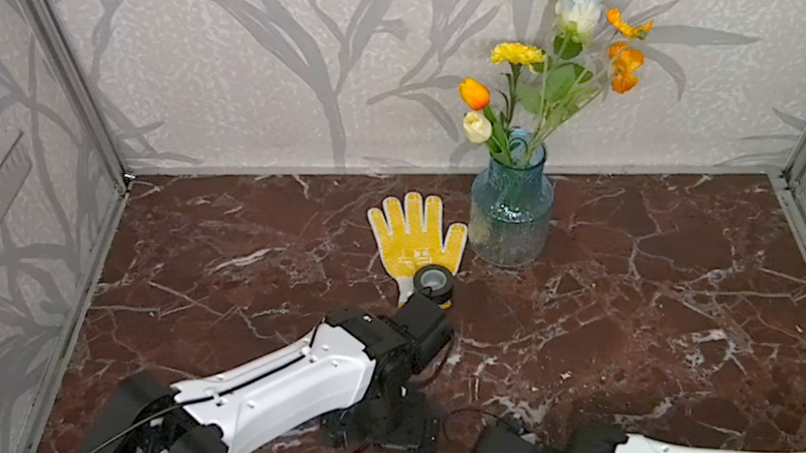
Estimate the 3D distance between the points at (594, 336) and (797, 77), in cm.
53.9
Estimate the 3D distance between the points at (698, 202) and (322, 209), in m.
0.633
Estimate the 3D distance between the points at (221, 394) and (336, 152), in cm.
78.6
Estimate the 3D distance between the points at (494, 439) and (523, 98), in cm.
50.2
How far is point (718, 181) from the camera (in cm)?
123.7
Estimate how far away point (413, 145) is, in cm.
123.5
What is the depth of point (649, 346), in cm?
102.3
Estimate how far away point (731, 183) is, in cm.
123.5
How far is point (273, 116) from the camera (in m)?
1.189
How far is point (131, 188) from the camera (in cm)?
122.8
